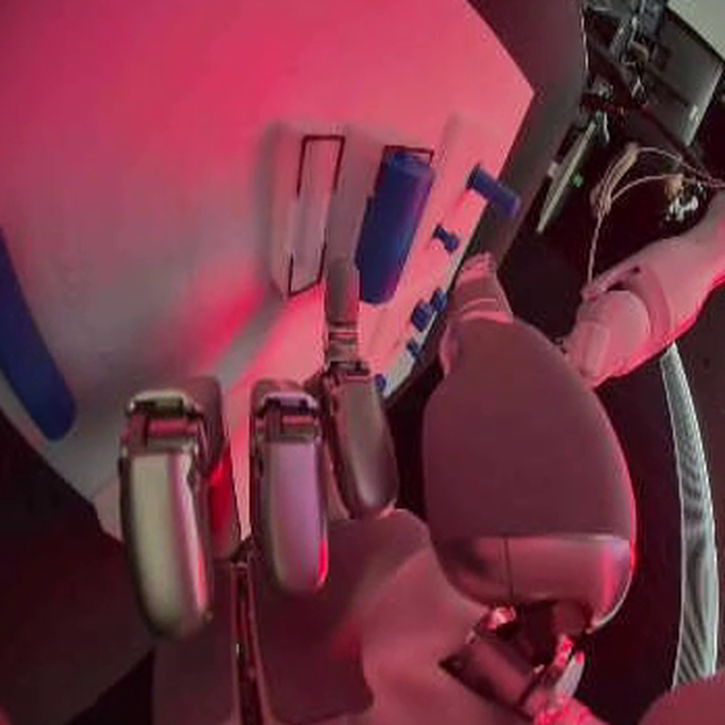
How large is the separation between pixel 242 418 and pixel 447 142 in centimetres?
18.7

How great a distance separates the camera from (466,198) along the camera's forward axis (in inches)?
8.63

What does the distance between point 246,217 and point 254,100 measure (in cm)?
3.4

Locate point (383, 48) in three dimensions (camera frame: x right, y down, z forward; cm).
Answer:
(0.6, -10.1, 8.4)

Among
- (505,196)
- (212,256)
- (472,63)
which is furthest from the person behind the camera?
(505,196)

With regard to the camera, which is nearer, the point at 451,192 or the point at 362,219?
the point at 362,219

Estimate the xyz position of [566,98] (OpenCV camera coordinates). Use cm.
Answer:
(33.3, -35.7, 30.4)

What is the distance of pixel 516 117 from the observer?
20.8 cm

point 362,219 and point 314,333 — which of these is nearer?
point 362,219

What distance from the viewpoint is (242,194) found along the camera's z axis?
0.09m

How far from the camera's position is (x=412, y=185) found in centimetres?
10.3

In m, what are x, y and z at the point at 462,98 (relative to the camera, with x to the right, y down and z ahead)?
(0.059, -0.132, 0.136)

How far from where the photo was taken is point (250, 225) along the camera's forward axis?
3.77 inches

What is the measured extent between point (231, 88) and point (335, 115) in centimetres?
4.3

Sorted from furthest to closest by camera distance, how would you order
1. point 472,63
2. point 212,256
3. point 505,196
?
point 505,196 → point 472,63 → point 212,256

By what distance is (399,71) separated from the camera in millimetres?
97

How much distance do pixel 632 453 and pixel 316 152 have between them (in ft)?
6.98

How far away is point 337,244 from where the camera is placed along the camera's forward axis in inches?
4.74

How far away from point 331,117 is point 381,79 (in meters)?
0.03

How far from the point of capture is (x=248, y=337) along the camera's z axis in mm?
128

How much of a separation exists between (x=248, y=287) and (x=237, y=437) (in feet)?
0.28

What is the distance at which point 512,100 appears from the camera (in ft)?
0.60

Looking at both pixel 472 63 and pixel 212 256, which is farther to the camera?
pixel 472 63
